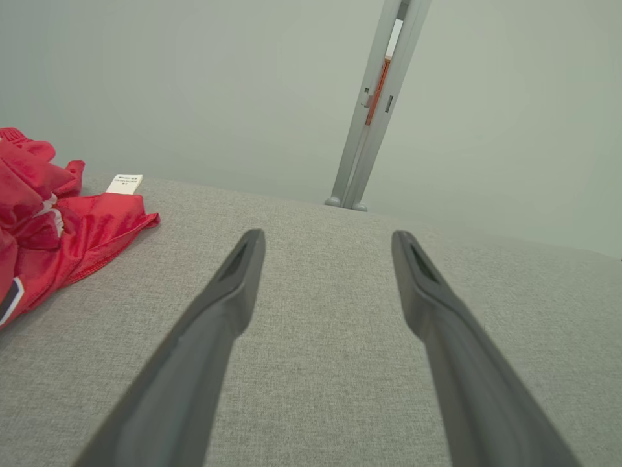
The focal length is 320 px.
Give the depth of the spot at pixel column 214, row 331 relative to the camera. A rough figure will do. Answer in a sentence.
I'd say 7 cm.
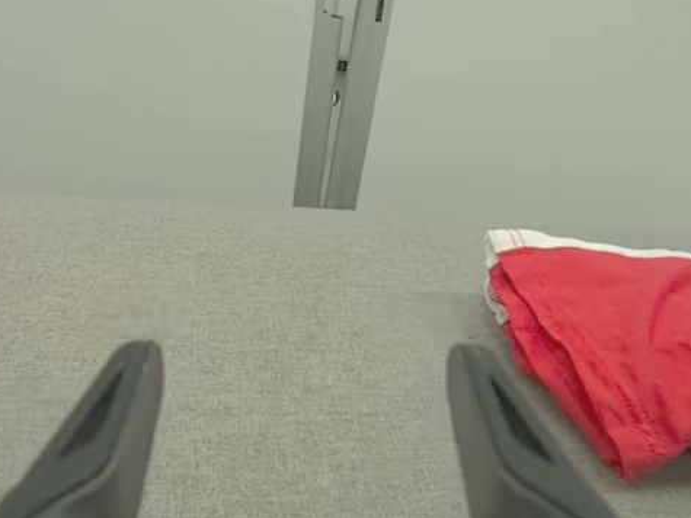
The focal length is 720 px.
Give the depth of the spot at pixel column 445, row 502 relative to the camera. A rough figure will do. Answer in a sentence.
I'd say 27 cm.
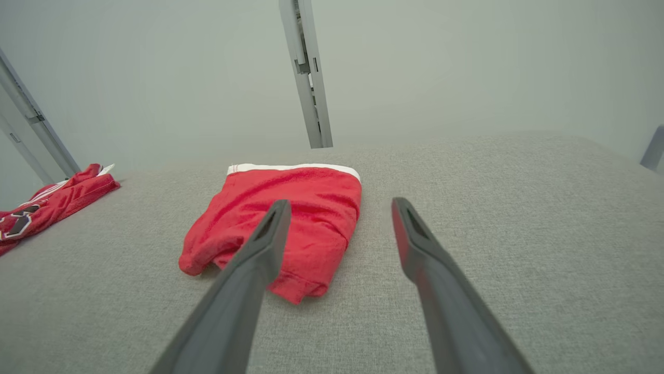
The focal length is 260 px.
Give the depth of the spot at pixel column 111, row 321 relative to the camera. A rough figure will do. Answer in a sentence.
I'd say 23 cm.
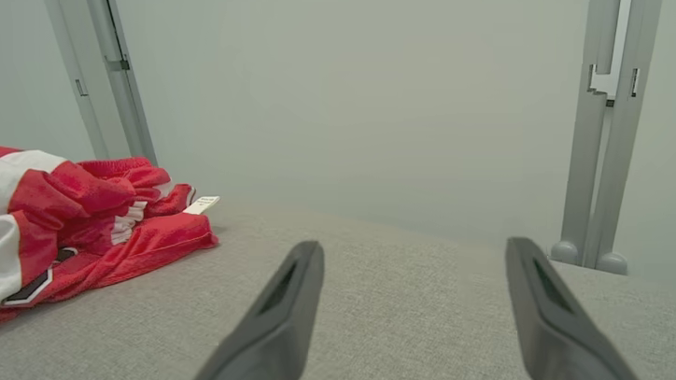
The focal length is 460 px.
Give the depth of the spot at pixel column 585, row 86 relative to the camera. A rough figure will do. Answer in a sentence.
I'd say 58 cm.
